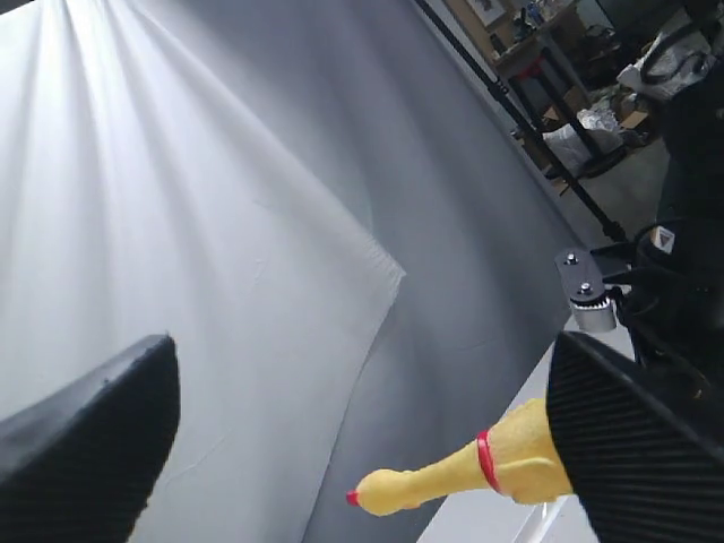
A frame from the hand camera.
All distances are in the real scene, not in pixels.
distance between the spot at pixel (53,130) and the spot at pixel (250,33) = 33.7 cm
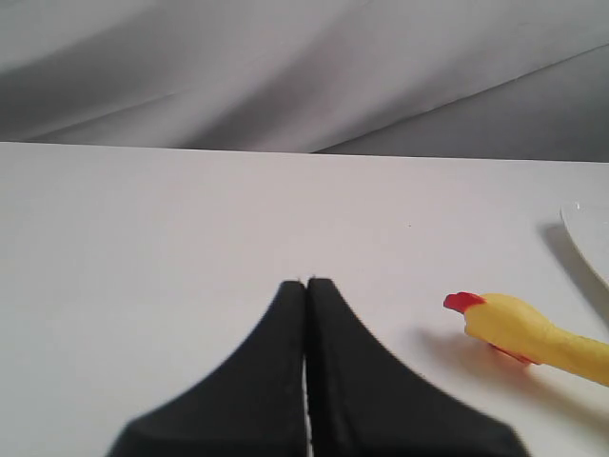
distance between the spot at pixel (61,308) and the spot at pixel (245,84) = 58.5 cm
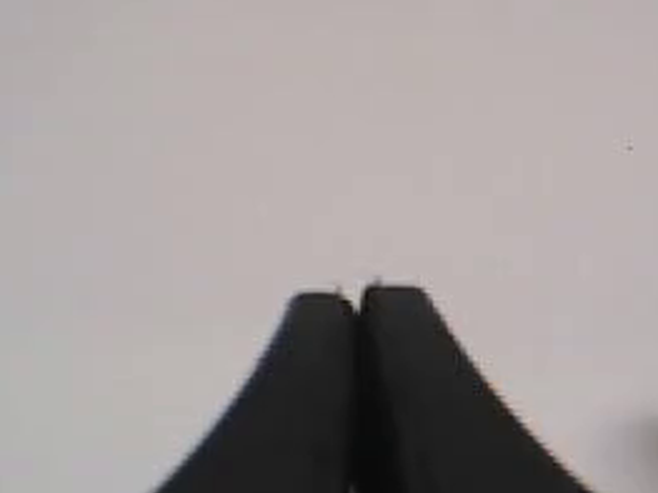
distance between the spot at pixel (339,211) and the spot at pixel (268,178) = 3.5 cm
